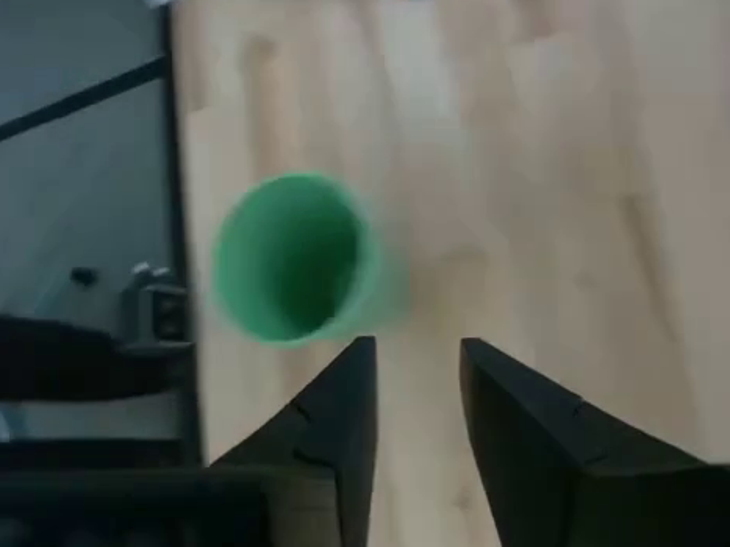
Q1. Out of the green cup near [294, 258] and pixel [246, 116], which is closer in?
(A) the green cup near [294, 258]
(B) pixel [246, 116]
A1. (A) the green cup near [294, 258]

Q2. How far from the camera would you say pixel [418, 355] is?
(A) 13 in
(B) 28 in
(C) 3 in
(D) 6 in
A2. (A) 13 in

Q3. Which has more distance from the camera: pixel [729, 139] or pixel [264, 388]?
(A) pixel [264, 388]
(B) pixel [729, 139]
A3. (A) pixel [264, 388]

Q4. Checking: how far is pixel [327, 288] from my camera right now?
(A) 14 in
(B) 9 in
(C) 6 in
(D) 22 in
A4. (A) 14 in

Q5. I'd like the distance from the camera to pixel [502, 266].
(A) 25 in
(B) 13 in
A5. (B) 13 in

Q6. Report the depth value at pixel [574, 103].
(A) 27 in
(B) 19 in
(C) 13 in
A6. (C) 13 in

